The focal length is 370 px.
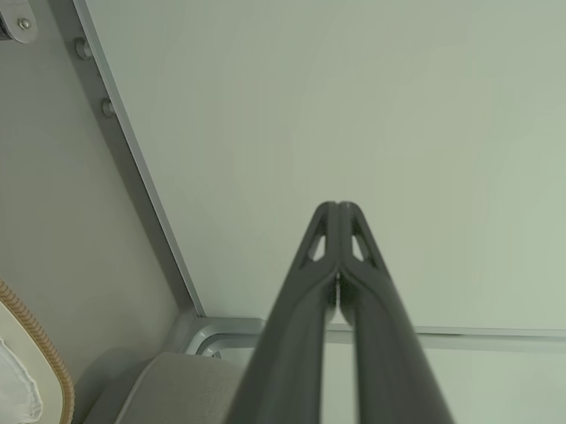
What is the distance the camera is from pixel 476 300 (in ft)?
2.52

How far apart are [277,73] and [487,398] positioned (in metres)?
1.01

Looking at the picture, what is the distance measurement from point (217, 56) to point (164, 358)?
1.859 feet

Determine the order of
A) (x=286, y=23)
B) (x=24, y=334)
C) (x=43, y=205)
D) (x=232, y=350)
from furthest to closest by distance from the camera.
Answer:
1. (x=232, y=350)
2. (x=43, y=205)
3. (x=286, y=23)
4. (x=24, y=334)

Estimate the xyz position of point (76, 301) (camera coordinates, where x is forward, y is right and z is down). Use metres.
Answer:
(0.667, -0.346, 0.151)

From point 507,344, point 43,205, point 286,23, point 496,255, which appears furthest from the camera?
point 507,344

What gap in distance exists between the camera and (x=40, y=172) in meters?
0.60

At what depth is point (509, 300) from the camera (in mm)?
749

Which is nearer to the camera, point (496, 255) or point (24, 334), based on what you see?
point (24, 334)

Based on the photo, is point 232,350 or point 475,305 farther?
point 232,350

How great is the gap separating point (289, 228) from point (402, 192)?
23.6 centimetres

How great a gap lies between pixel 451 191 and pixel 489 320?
37.2cm

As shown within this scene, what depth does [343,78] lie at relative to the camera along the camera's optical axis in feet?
1.82

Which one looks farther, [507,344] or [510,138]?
[507,344]

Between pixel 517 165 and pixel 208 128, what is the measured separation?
530 mm

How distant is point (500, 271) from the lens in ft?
2.32

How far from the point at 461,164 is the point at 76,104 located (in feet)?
2.19

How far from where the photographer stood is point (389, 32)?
50.2 cm

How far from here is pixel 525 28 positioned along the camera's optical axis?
1.482 feet

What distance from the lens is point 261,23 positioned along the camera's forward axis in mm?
534

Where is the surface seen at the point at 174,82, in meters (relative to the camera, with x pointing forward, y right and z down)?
(0.617, -0.176, -0.213)

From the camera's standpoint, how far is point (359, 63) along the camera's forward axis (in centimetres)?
53.6

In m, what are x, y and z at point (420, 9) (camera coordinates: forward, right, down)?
(0.475, 0.190, -0.281)
